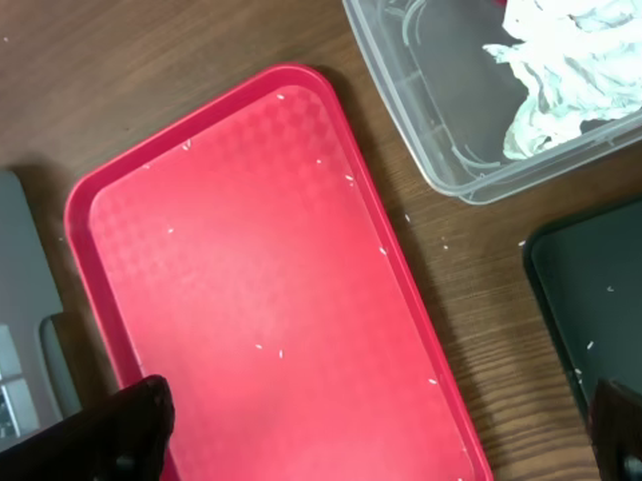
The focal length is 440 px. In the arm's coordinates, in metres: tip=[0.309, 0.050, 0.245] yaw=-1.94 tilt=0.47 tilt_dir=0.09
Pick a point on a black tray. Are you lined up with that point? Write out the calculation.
Black tray: pixel (607, 255)
Going straight down, the gripper lands at: (453, 282)
Error right in the picture: about 0.113 m
Error up in the picture: about 0.022 m
Picture right, in the arm's axes = (cos(yaw), sin(yaw)) = (cos(-1.94), sin(-1.94)) = (-0.361, -0.933)
Picture up, in the arm's axes = (-sin(yaw), cos(yaw)) = (0.933, -0.361)
Move = error right * picture right + error up * picture up = 0.113 * (-0.361, -0.933) + 0.022 * (0.933, -0.361) = (-0.020, -0.113) m
Goal = tip + move = (0.309, 0.050) + (-0.020, -0.113) = (0.289, -0.063) m
Length of the move = sqrt((-0.020)^2 + (-0.113)^2) = 0.115 m
Lined up (within 0.02 m)? 0.115 >= 0.02, so no
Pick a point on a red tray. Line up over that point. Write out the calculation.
Red tray: pixel (252, 289)
Going straight down, the gripper lands at: (453, 282)
Error right in the picture: about -0.176 m
Error up in the picture: about -0.011 m
Picture right, in the arm's axes = (cos(yaw), sin(yaw)) = (cos(-1.94), sin(-1.94)) = (-0.361, -0.933)
Picture up, in the arm's axes = (-sin(yaw), cos(yaw)) = (0.933, -0.361)
Move = error right * picture right + error up * picture up = -0.176 * (-0.361, -0.933) + (-0.011) * (0.933, -0.361) = (0.053, 0.168) m
Goal = tip + move = (0.309, 0.050) + (0.053, 0.168) = (0.362, 0.218) m
Length of the move = sqrt(0.053^2 + 0.168^2) = 0.176 m
Lined up before moving (within 0.02 m)? 0.176 >= 0.02, so no
